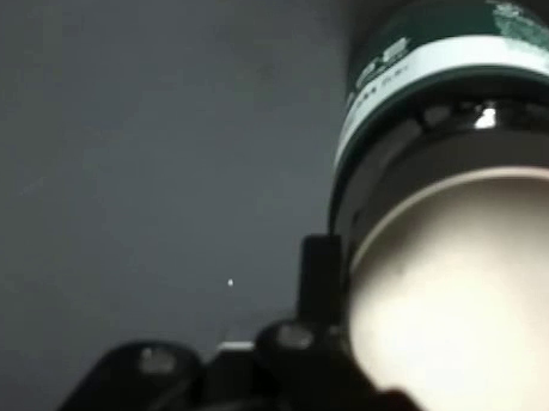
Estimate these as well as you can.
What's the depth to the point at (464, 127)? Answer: 162 mm.
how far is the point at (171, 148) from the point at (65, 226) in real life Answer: 46 mm.
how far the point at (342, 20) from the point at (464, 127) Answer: 92 mm.
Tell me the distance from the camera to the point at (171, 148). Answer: 270 mm.
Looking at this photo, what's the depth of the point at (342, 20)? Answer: 245 mm.
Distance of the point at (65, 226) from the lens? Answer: 287 mm.
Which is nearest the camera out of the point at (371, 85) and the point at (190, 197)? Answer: The point at (371, 85).
